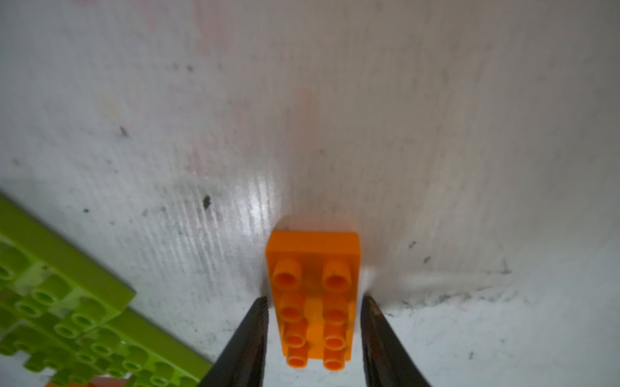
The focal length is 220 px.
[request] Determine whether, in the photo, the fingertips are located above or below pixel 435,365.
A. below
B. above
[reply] B. above
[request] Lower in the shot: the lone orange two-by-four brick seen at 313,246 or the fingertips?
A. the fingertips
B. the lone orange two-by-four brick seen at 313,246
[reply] A. the fingertips
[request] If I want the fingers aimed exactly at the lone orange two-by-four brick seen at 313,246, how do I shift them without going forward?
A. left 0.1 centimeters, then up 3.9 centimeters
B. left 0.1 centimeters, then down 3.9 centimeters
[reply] A. left 0.1 centimeters, then up 3.9 centimeters
